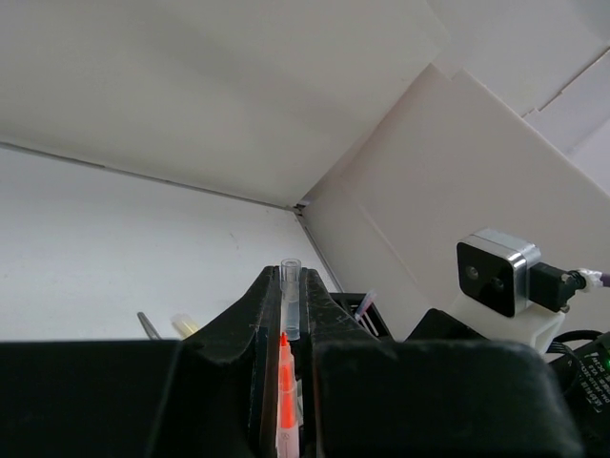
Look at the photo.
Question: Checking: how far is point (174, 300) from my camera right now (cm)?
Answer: It's 57.2 centimetres away.

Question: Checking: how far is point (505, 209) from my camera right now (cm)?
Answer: The depth is 75.4 centimetres.

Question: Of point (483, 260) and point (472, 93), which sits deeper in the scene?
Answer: Point (472, 93) lies farther out.

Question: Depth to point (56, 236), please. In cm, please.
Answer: 51.2 centimetres or so.

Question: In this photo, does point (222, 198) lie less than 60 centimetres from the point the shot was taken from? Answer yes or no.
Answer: No

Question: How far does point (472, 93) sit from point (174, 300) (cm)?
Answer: Approximately 73.3 centimetres.

